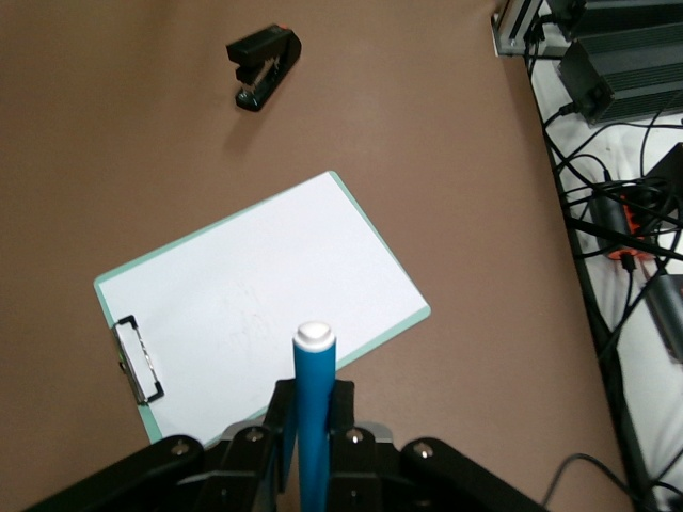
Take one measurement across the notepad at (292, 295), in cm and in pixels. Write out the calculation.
Actual size ≈ 30.2 cm
Endpoints: (131, 369), (389, 251)
Apparent size = √((389 − 131)² + (369 − 251)²) = 284 px
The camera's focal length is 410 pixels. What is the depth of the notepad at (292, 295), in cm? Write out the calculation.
Distance from the camera = focal length × actual size ÷ apparent size = 410 × 30.2 ÷ 284 = 43.6 cm
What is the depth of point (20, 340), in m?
0.428
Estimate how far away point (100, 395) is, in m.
0.407
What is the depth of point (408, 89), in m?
0.599
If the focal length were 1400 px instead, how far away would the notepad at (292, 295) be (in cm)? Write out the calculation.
Distance from the camera = focal length × actual size ÷ apparent size = 1400 × 30.2 ÷ 284 = 148.9 cm
